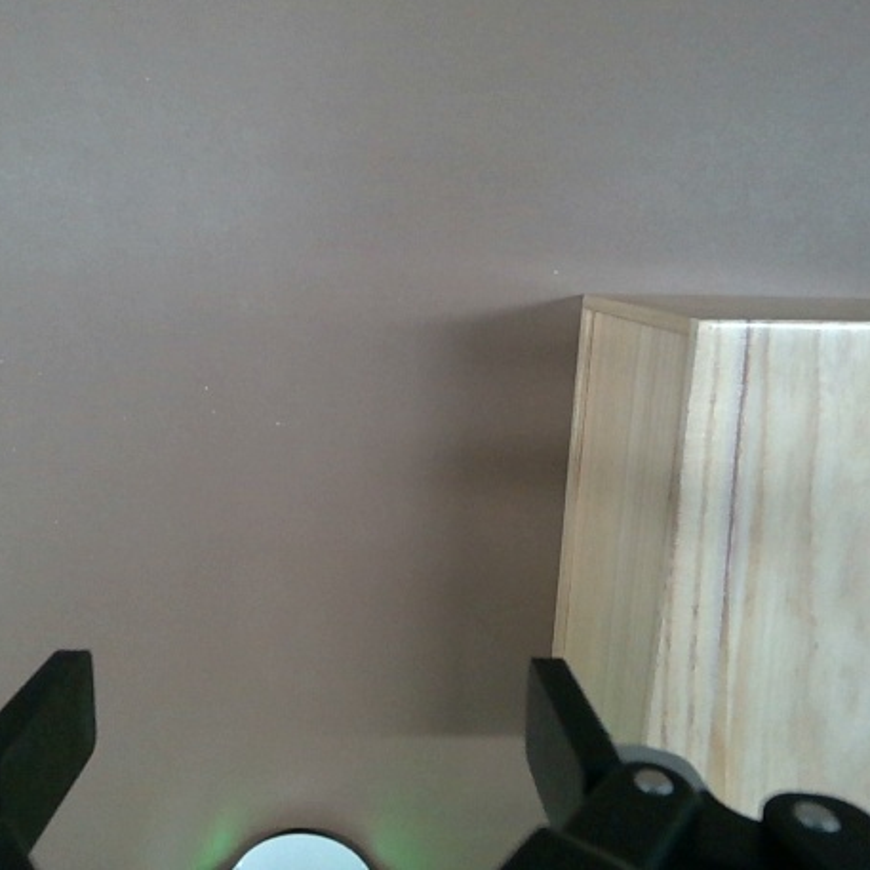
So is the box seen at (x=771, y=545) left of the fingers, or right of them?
right
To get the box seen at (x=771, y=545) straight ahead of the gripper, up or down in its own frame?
down
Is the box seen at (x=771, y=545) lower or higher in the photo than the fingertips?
higher
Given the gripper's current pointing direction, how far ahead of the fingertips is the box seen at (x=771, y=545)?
around 258 mm
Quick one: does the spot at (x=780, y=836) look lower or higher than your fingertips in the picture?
lower
